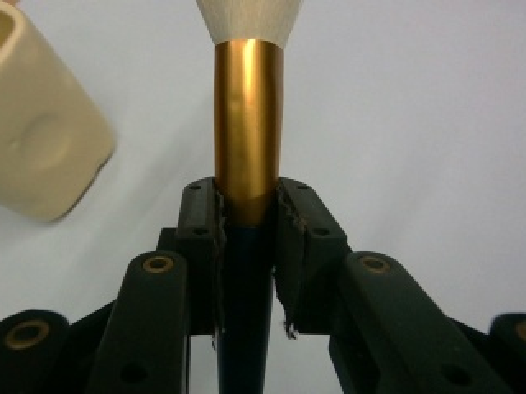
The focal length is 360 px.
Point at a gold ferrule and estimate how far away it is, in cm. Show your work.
Location: (247, 58)
Endpoints: (245, 223), (249, 40)
Apparent size = √((249 − 245)² + (223 − 40)²) = 183 px
Actual size ≈ 4.3 cm
Depth = focal length × actual size / apparent size = 360 × 4.3 / 183 = 8.5 cm
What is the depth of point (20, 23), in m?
0.158
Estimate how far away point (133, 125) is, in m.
0.267
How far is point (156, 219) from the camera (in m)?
0.237
